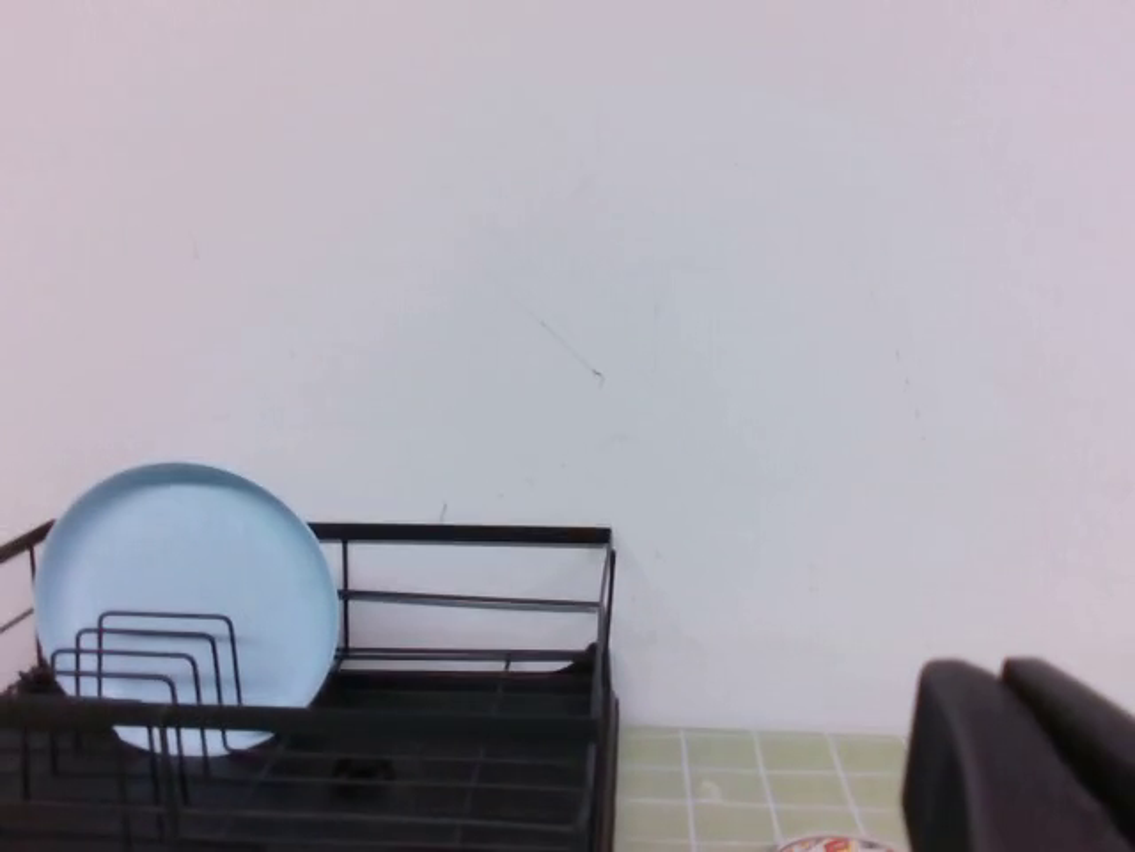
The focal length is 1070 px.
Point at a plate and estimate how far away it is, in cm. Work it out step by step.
Location: (167, 542)
Edges: (36, 578), (334, 588)
Span in pixels = sqrt((334 - 36)**2 + (588 - 578)**2) = 298 px
Real span ~ 17.6 cm
Depth = focal length * real span / span in pixels = 1070 * 17.6 / 298 = 63.2 cm
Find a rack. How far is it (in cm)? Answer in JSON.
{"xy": [419, 755], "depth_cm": 66.3}
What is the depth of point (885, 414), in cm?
71.0
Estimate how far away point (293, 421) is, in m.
0.75
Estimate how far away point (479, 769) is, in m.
0.64
